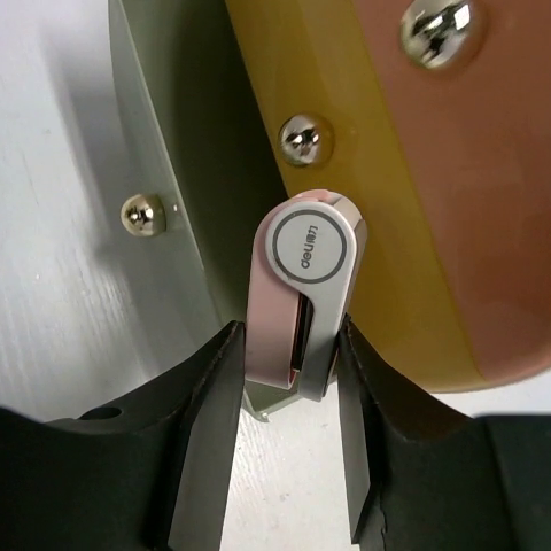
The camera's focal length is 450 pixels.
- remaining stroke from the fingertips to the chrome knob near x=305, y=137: 7.4 cm
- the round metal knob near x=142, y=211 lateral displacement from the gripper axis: 7.5 cm to the left
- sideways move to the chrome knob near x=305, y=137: 0.4 cm to the right
